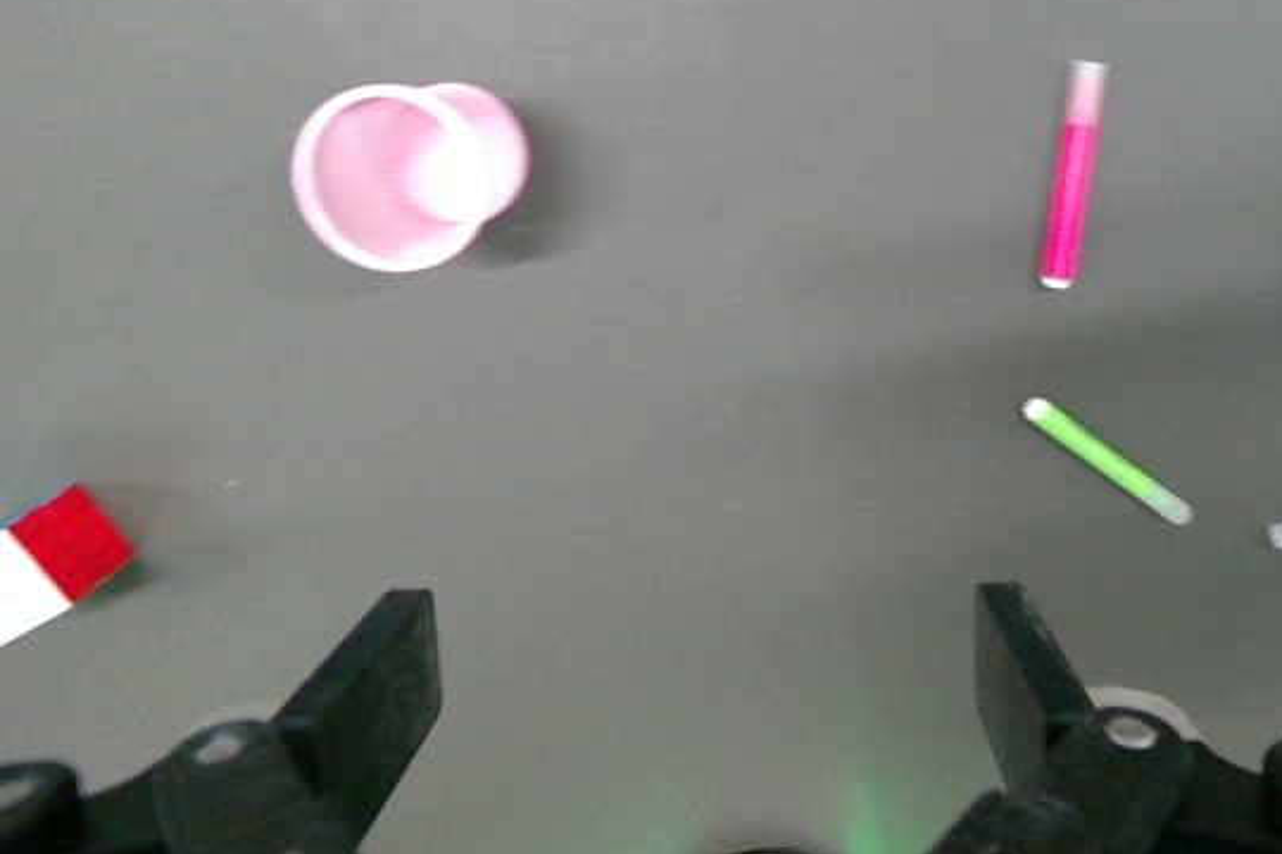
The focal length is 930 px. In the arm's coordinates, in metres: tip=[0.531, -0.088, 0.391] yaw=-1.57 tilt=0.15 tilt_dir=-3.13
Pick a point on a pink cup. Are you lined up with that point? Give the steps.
Pink cup: at (405, 170)
Spot straight below the gripper: (749, 246)
Offset right in the picture ≈ -0.195 m
Offset up in the picture ≈ 0.051 m
Picture right, in the arm's axes = (cos(yaw), sin(yaw)) = (cos(-1.57), sin(-1.57)) = (0.001, -1.000)
Picture up, in the arm's axes = (-sin(yaw), cos(yaw)) = (1.000, 0.001)
Move = offset right * picture right + offset up * picture up = -0.195 * (0.001, -1.000) + 0.051 * (1.000, 0.001) = (0.051, 0.195) m
Goal = tip + move = (0.531, -0.088) + (0.051, 0.195) = (0.582, 0.107) m
Distance to move = sqrt(0.051^2 + 0.195^2) = 0.202 m
Lined up (within 0.02 m)? 0.202 >= 0.02, so no
